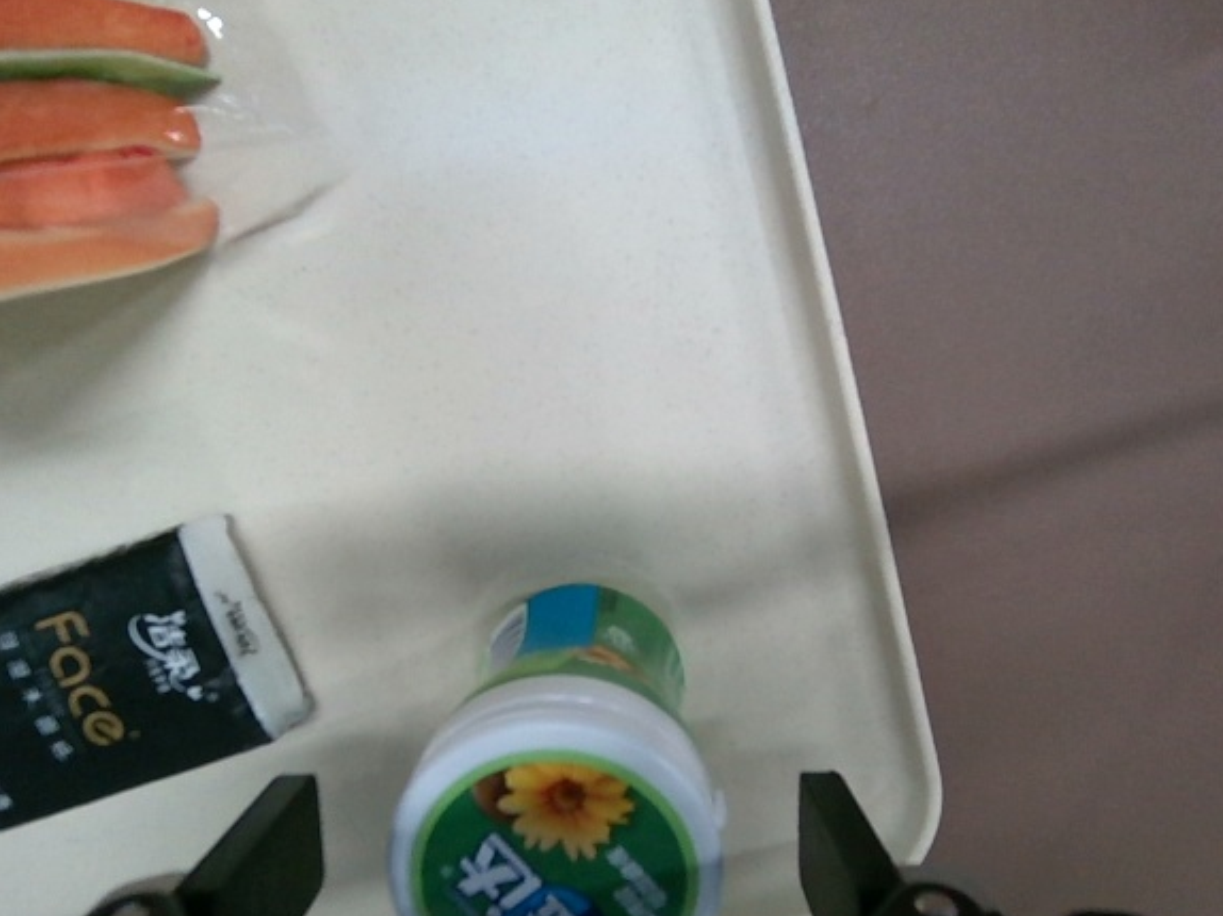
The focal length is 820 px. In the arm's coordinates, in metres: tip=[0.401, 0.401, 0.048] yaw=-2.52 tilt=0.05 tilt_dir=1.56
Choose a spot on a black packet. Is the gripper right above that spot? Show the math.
Black packet: at (120, 669)
Going straight down, the gripper lands at: (567, 781)
Error right in the image ≈ -0.103 m
Error up in the image ≈ 0.013 m
Image right, in the arm's axes = (cos(yaw), sin(yaw)) = (cos(-2.52), sin(-2.52)) = (-0.813, -0.582)
Image up, in the arm's axes = (-sin(yaw), cos(yaw)) = (0.582, -0.813)
Move = error right × image right + error up × image up = -0.103 × (-0.813, -0.582) + 0.013 × (0.582, -0.813) = (0.091, 0.049) m
Goal = tip + move = (0.401, 0.401) + (0.091, 0.049) = (0.492, 0.450) m
Distance to move = √(0.091² + 0.049²) = 0.103 m
Lined up (within 0.02 m)? 0.103 ≥ 0.02, so no
